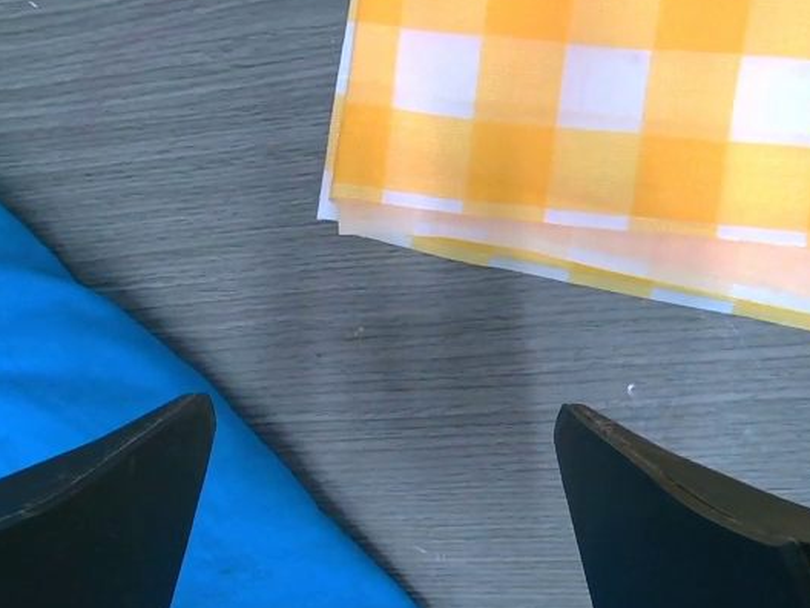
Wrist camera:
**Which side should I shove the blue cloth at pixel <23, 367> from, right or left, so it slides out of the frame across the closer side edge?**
right

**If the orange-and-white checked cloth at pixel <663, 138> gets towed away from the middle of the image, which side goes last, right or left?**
left

